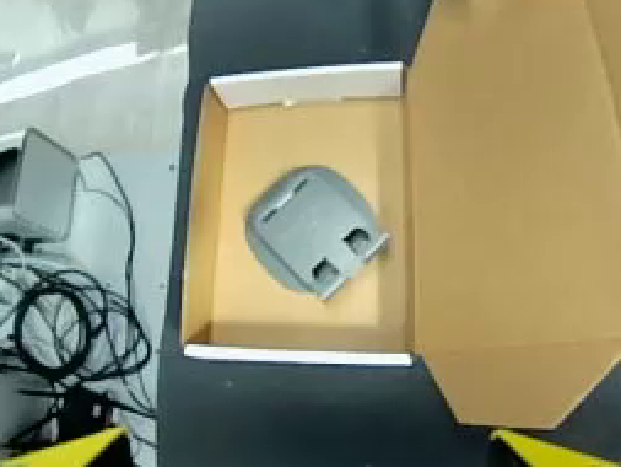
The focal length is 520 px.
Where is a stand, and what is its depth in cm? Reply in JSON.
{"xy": [317, 229], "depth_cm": 34.2}
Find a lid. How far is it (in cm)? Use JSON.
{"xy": [536, 188], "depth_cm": 23.4}
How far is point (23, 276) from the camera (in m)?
1.113
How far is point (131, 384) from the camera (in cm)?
104.6
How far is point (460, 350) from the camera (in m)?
0.264
